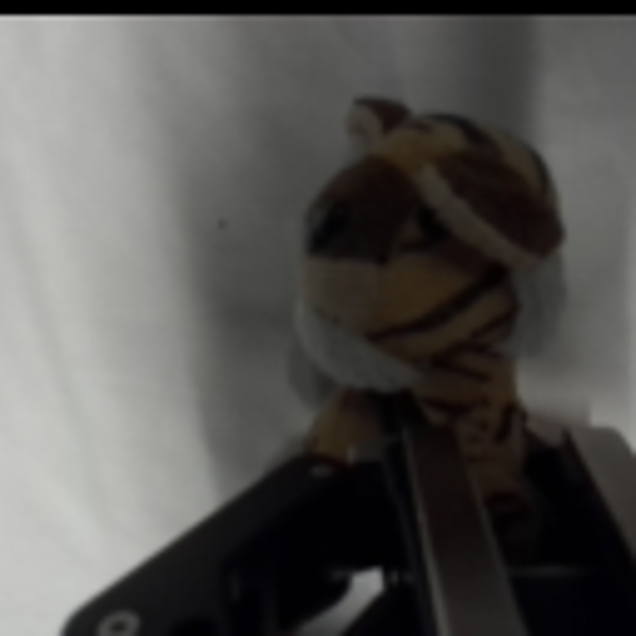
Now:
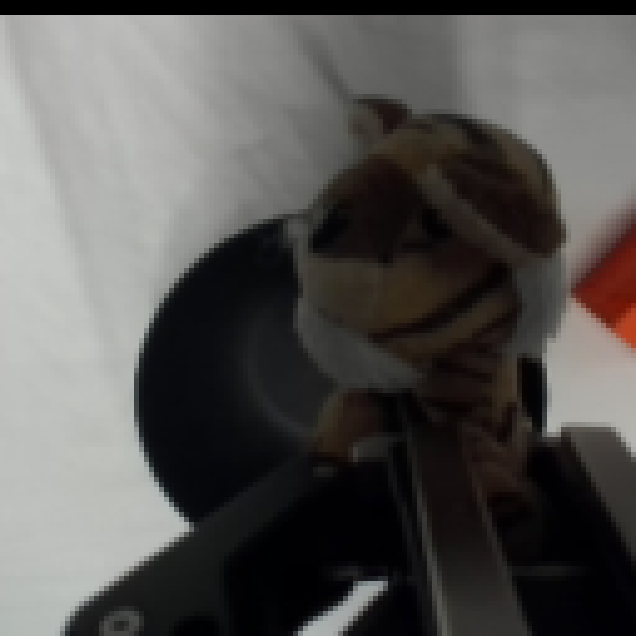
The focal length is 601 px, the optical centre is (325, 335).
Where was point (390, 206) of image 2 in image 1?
moved
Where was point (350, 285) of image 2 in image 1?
moved
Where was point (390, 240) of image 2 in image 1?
moved
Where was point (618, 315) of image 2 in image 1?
out of view
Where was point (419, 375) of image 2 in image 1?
moved
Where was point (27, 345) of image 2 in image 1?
out of view
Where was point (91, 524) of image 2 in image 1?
out of view
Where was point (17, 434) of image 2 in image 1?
out of view
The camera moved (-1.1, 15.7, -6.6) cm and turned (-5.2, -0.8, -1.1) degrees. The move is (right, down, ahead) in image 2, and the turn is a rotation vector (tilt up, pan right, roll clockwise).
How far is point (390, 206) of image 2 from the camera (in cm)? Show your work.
Same point in image 1: it moved, so can't triangulate
Depth by eye ≈ 11.9 cm
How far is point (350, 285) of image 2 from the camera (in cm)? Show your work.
Same point in image 1: it moved, so can't triangulate
Depth by eye ≈ 11.9 cm
